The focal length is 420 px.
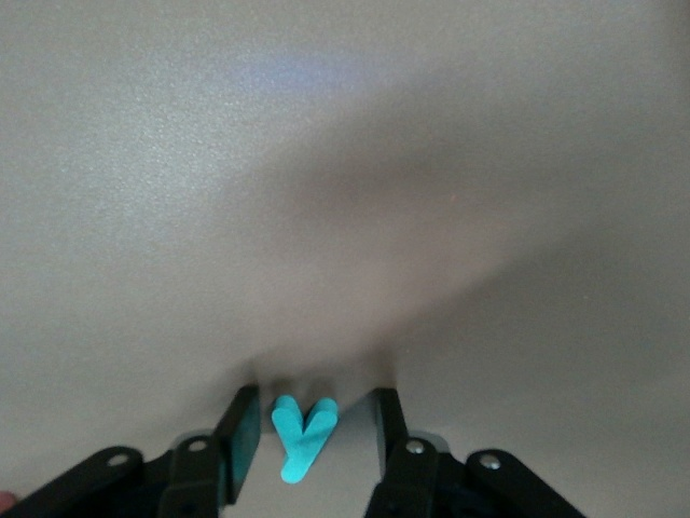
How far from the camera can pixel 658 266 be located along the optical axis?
5.55 inches

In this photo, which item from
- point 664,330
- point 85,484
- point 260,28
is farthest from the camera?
point 664,330

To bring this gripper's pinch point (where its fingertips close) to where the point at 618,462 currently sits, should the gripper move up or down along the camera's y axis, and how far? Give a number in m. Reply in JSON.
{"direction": "down", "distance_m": 0.019}

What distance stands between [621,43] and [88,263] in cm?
18.6

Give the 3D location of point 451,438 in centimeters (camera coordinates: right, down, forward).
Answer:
(4.0, 6.8, 15.9)

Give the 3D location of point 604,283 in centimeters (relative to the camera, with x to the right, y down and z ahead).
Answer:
(8.9, 0.8, 14.3)

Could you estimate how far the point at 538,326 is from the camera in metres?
0.147

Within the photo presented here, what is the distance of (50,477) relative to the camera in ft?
0.547

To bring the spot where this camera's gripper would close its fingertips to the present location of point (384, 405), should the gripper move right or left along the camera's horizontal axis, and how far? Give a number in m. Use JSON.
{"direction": "right", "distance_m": 0.023}

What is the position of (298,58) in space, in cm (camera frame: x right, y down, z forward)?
(-1.5, -6.2, 12.7)

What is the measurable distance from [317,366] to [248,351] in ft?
0.084

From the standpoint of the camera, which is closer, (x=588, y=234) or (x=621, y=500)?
(x=588, y=234)

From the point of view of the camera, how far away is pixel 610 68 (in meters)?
0.126

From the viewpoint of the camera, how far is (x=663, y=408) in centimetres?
15.5

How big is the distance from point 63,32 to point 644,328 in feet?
0.705

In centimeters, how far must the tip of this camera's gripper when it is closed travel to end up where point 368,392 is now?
2.3

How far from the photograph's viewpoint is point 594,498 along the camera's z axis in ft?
0.542

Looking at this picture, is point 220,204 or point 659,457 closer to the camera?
point 220,204

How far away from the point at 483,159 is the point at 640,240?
0.200 ft

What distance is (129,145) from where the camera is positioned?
13.4cm

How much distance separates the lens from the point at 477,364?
0.496 feet

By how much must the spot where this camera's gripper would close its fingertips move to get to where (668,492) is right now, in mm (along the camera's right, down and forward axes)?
(138, 32, 0)

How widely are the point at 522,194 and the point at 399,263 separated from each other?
0.046 m

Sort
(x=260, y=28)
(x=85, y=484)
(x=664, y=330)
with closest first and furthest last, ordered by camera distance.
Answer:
(x=85, y=484) < (x=260, y=28) < (x=664, y=330)

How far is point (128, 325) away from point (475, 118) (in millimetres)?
138

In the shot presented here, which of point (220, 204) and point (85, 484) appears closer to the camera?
point (85, 484)

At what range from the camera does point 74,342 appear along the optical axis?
152 millimetres
